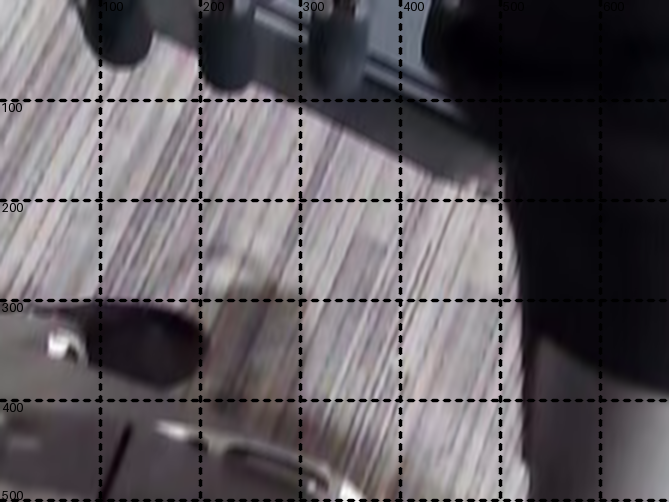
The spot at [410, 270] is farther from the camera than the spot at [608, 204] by 22 inches.
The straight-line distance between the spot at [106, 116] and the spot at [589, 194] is 22 inches.
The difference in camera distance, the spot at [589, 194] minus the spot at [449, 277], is -22 inches.
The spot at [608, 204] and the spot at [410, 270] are 22 inches apart.
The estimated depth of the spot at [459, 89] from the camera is 3 inches.
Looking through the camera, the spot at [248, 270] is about 23 inches away.
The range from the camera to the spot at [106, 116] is 23 inches.
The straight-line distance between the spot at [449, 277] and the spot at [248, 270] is 7 inches.
